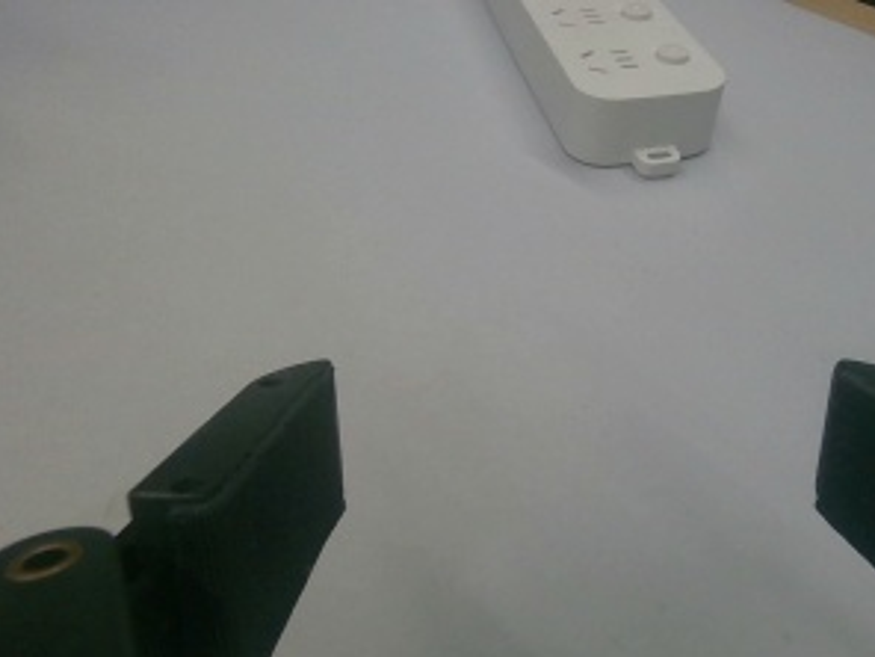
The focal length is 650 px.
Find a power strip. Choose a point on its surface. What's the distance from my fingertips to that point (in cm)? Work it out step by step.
Where the fingertips would meet: pixel (558, 392), depth: about 11.2 cm
Power strip: pixel (625, 78), depth: about 26.0 cm
Ahead = object depth - fingertip depth = 26.0 - 11.2 = 14.8 cm
Right of the fingertips: about 3.9 cm
Down from the fingertips: about -11.8 cm
Straight-line distance = sqrt(ahead^2 + right^2 + down^2) = sqrt(14.8^2 + 3.9^2 + (-11.8)^2) = 19.3 cm
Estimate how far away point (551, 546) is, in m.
0.165
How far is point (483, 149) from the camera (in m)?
0.279
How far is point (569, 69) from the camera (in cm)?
26.2
